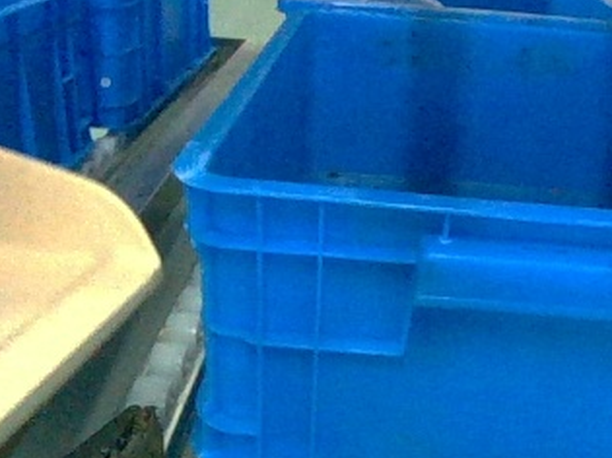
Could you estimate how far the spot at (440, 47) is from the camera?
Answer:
722mm
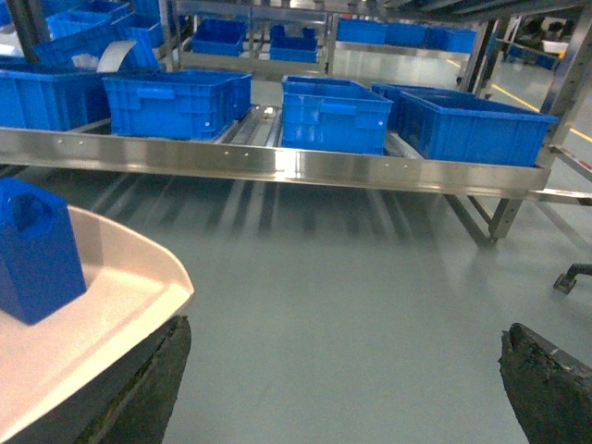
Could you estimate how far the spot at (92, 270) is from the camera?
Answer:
292mm
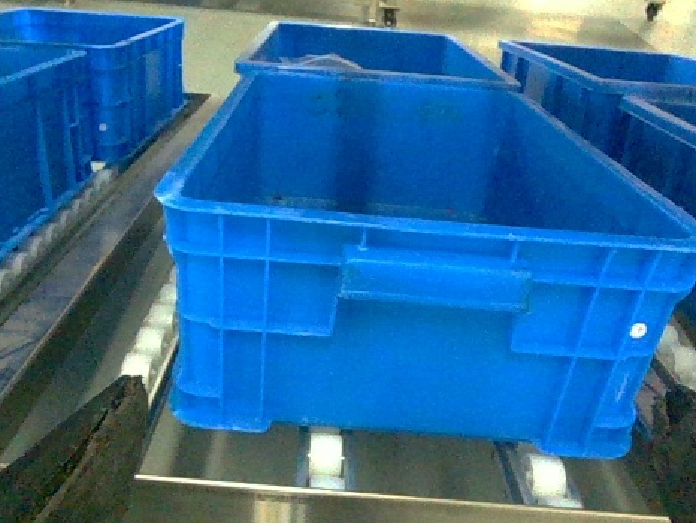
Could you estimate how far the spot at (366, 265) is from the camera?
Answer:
302mm
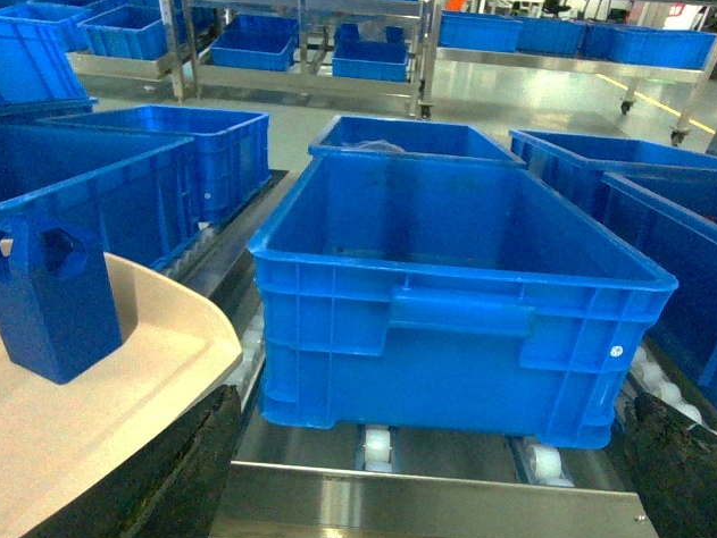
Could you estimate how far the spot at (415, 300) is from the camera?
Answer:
325mm
